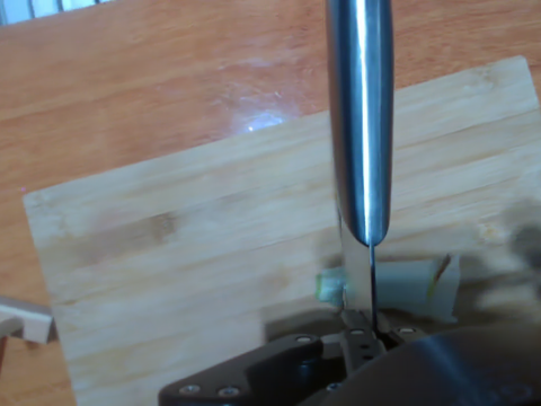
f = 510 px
(1) What's the distance from my viewpoint to the spot at pixel <479, 128>?
a: 60.5 centimeters
b: 213.4 centimeters
c: 32.2 centimeters
d: 113.6 centimeters
Solution: c: 32.2 centimeters
(2) What's the distance from my viewpoint to the spot at pixel <247, 28>?
a: 57.2 centimeters
b: 34.7 centimeters
Solution: b: 34.7 centimeters
(3) What's the distance from my viewpoint to the spot at pixel <64, 372>?
a: 20.1 centimeters
b: 34.7 centimeters
c: 60.1 centimeters
Solution: b: 34.7 centimeters
